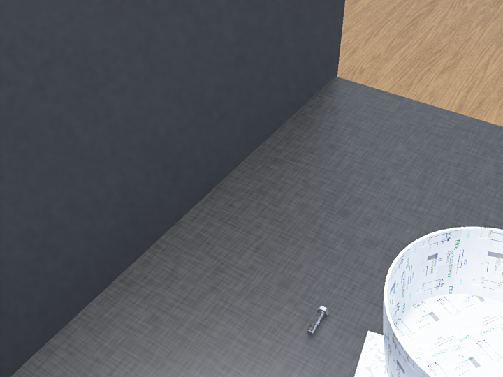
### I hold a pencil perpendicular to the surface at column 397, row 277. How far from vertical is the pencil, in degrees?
about 83 deg

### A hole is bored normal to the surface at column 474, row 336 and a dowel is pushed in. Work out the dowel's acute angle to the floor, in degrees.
about 90 deg

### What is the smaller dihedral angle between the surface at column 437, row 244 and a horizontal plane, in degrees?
about 84 deg

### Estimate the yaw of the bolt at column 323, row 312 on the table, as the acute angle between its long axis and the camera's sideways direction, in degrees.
about 60 deg

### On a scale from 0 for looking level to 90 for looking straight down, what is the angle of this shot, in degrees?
about 40 deg

